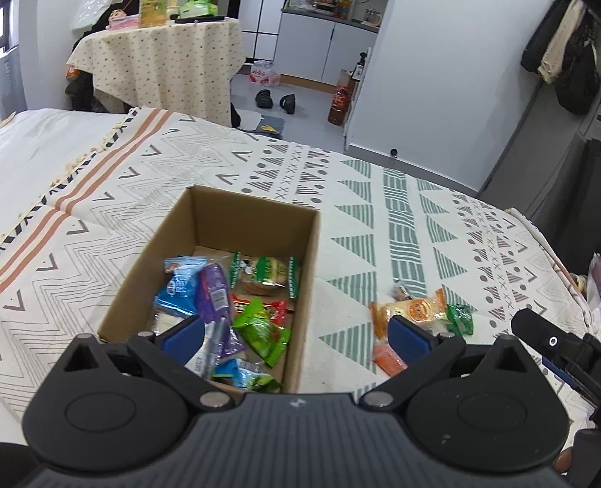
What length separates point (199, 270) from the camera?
0.275m

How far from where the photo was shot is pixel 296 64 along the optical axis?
2193 millimetres

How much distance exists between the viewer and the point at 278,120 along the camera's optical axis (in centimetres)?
168.7

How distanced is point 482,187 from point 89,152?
1948 millimetres

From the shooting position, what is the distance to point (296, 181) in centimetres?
50.4

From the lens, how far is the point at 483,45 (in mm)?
878

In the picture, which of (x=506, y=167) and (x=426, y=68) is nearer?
(x=426, y=68)

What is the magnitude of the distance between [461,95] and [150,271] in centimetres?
160.0

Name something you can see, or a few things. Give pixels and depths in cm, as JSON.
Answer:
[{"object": "bright green packet", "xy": [263, 333], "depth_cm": 25.4}, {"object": "green-and-white wrapped cake", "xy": [264, 273], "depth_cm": 30.9}, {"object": "cardboard box", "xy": [311, 263], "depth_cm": 24.7}, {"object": "blue packet", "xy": [180, 287], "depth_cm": 25.2}, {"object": "red wrapper", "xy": [278, 308], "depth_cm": 29.5}, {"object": "purple packet", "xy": [214, 300], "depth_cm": 26.6}]

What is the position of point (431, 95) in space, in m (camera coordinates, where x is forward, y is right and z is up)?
(1.196, 0.717, 0.826)

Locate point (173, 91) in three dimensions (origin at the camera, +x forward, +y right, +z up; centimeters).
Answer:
(65.7, -35.7, 46.1)

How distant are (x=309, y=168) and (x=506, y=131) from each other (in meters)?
1.447

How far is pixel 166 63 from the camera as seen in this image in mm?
580

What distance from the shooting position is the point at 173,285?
0.251m

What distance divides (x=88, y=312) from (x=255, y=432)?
319 millimetres

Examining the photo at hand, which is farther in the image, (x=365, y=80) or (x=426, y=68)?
(x=365, y=80)

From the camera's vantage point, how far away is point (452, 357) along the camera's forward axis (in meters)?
0.074

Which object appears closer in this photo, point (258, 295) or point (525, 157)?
point (258, 295)
